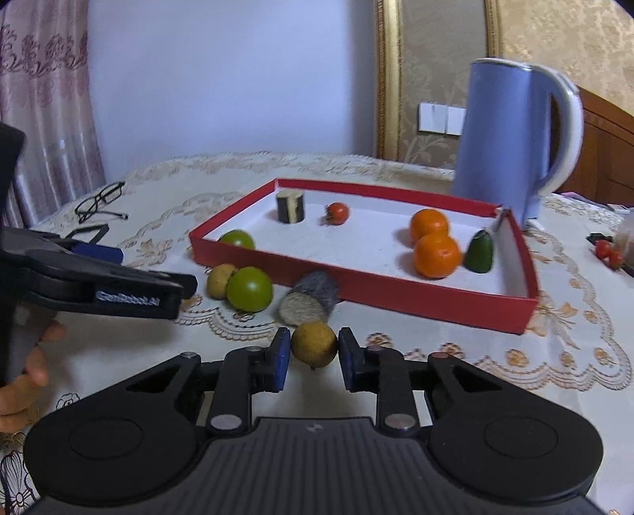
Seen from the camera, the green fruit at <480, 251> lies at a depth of 25.0cm.
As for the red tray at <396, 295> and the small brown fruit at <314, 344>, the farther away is the red tray.
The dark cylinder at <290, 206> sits 34.4cm from the camera.
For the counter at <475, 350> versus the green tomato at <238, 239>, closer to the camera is the counter.
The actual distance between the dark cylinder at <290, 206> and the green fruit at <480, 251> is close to 21.5cm.
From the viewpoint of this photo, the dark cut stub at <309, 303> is 19.6cm away.
